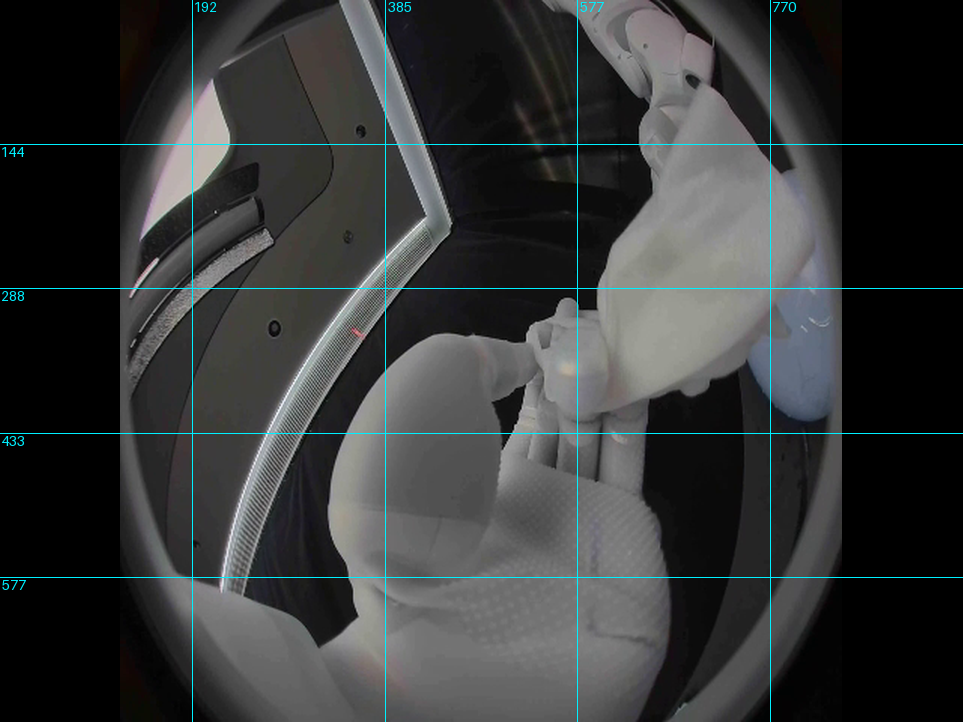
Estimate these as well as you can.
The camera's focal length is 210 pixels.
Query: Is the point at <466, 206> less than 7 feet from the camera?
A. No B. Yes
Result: B.
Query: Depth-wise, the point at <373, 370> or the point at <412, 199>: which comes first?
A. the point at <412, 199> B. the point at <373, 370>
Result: B.
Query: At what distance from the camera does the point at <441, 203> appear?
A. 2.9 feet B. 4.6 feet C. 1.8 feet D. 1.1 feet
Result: B.
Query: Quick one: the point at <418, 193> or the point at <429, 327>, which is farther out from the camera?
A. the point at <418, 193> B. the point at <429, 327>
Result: A.
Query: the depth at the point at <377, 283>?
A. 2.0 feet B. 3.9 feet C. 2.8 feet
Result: B.
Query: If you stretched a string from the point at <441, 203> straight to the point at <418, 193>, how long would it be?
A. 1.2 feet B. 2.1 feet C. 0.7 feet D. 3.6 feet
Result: C.
